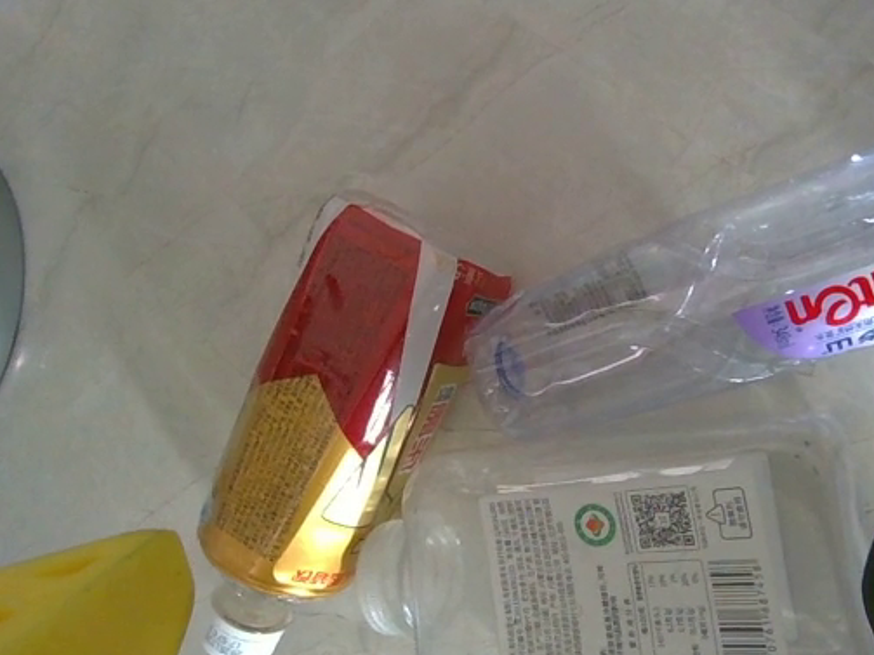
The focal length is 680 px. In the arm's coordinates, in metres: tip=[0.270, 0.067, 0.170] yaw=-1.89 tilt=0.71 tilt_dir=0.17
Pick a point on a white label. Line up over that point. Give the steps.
White label: pixel (642, 588)
Going straight down, the gripper lands at: (672, 484)
Offset right in the image ~ -0.011 m
Offset up in the image ~ -0.029 m
Image right, in the arm's axes = (cos(yaw), sin(yaw)) = (cos(-1.89), sin(-1.89)) = (-0.314, -0.949)
Image up, in the arm's axes = (-sin(yaw), cos(yaw)) = (0.949, -0.314)
Move = offset right * image right + offset up * image up = -0.011 * (-0.314, -0.949) + (-0.029) * (0.949, -0.314) = (-0.024, 0.020) m
Target = tip + move = (0.270, 0.067) + (-0.024, 0.020) = (0.246, 0.087) m
Distance to move = sqrt((-0.024)**2 + 0.020**2) = 0.031 m
Already lined up (within 0.02 m)? 0.031 >= 0.02, so no
